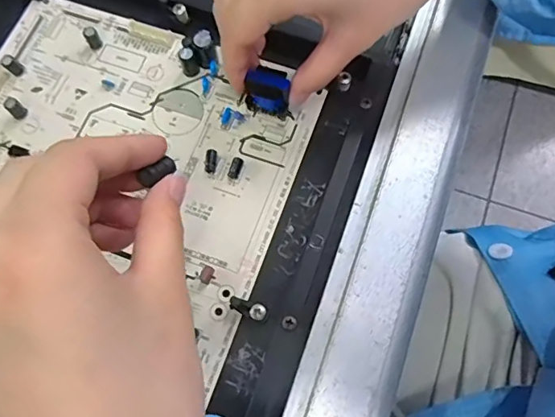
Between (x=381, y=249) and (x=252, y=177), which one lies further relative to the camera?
(x=252, y=177)

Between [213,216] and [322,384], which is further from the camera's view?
[213,216]

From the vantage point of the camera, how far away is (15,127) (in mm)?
287

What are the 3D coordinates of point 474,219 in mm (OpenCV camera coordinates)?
(400, 22, 996)

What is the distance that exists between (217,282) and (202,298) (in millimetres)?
11

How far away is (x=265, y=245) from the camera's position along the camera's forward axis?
0.263 metres

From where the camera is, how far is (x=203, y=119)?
289 mm

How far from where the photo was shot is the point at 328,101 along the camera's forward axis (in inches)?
11.45

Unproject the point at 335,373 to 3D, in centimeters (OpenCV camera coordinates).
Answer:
(2.8, 7.8, 23.2)

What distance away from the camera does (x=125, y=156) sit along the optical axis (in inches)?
6.56

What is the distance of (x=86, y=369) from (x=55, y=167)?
5.6 centimetres

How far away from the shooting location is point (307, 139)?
284mm

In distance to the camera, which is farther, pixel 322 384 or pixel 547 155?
pixel 547 155

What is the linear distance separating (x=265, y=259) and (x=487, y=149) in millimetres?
924

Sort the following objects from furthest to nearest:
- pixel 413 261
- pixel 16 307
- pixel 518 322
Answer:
pixel 518 322, pixel 413 261, pixel 16 307

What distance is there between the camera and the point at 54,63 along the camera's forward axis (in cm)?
30.1

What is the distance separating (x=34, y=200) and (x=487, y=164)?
41.39 inches

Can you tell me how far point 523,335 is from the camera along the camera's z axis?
0.375 m

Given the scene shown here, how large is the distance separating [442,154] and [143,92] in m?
0.176

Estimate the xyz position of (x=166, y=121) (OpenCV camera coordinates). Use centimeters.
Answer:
(-6.5, -5.1, 28.9)

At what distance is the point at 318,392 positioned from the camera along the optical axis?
231 mm

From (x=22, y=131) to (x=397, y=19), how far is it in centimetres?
21.5

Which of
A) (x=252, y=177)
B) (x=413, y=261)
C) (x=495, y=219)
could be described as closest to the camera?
(x=413, y=261)
